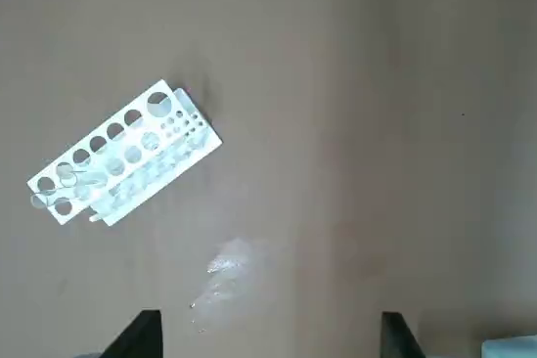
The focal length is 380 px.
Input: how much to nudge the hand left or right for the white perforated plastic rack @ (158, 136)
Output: 16.6 cm to the left
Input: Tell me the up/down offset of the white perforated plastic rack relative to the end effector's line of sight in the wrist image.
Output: 8.3 cm up
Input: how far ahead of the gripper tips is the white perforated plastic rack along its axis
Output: 32.6 cm
